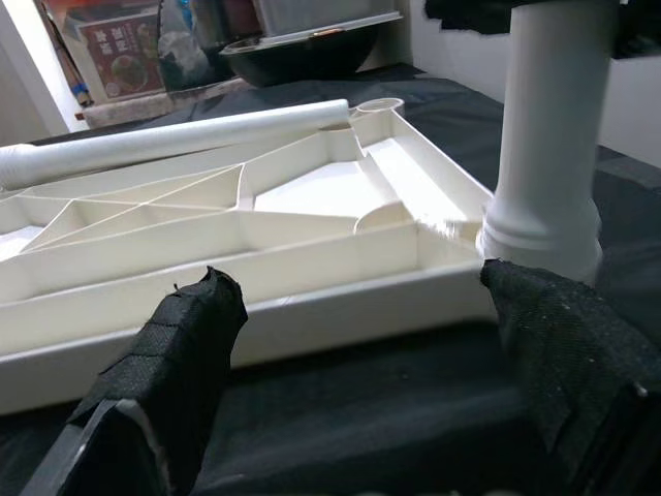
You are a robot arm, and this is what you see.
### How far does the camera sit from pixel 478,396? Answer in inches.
I'd say 6.3in.

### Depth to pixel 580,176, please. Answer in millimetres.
Maybe 144mm.

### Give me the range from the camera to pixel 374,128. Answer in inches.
16.2in from the camera.

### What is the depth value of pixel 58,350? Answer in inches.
Maybe 6.7in.

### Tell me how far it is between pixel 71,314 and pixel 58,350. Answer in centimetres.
It comes to 2.5cm.

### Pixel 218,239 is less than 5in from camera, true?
nope

